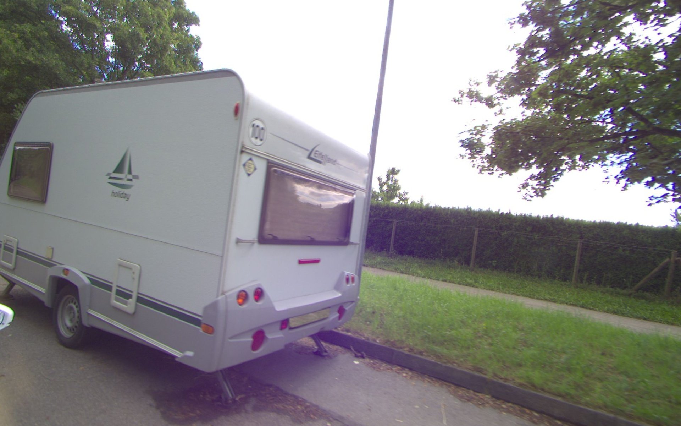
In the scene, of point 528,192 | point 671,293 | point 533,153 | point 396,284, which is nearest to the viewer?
point 533,153

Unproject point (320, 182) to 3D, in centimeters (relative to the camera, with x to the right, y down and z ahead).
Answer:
(-21, -37, 335)

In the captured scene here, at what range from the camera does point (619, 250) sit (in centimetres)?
1129

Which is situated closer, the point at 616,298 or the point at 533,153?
the point at 533,153

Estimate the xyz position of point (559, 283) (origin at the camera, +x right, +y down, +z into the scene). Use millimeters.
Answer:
(7235, 1968, 11665)

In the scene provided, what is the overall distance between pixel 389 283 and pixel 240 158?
5105mm

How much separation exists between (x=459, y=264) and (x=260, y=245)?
11994 mm

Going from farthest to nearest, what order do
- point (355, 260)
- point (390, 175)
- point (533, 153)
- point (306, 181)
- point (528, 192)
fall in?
point (390, 175) → point (528, 192) → point (533, 153) → point (355, 260) → point (306, 181)

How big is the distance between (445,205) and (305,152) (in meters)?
11.8

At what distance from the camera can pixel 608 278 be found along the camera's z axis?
449 inches

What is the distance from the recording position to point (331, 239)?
3.56 m

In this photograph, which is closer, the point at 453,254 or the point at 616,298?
the point at 616,298

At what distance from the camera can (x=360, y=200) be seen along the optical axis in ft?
13.4

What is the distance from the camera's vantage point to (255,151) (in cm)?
250

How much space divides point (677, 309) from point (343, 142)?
1169cm

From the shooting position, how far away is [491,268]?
13.0 meters

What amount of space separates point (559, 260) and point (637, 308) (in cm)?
253

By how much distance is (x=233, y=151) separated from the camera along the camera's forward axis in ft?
7.93

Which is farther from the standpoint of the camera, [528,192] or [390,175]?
[390,175]

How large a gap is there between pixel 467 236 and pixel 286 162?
1199cm

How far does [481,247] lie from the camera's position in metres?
13.3

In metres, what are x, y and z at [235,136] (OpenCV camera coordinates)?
(-0.73, -0.57, 2.41)

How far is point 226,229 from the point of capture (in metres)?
2.40
